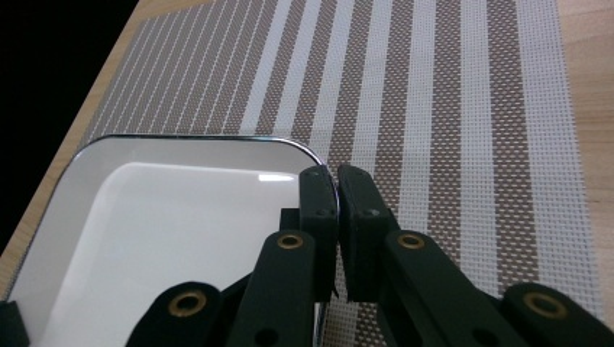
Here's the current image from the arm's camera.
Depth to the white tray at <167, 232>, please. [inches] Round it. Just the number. 6
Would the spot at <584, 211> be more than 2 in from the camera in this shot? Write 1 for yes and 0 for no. 1
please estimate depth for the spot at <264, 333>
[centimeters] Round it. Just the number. 5
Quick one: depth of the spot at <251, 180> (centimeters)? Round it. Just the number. 15
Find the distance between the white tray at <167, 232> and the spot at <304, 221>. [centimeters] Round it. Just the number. 10
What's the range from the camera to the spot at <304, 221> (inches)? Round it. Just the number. 3
